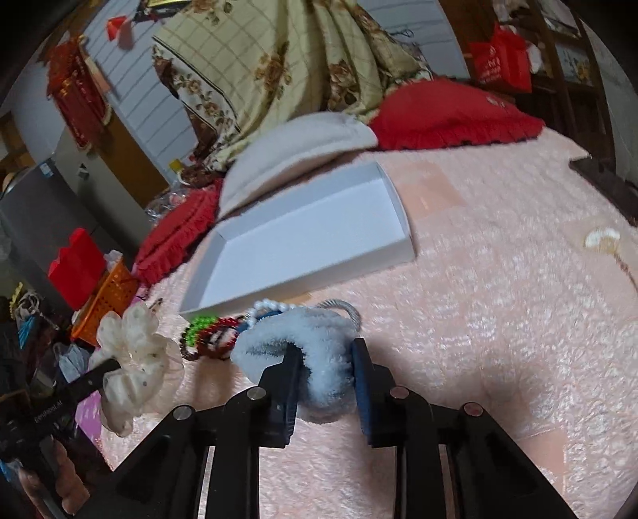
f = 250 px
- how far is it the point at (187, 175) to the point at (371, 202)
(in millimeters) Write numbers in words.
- one thousand twelve millimetres
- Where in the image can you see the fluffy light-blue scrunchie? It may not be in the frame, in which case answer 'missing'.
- (303, 343)
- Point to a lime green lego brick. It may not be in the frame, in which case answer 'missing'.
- missing
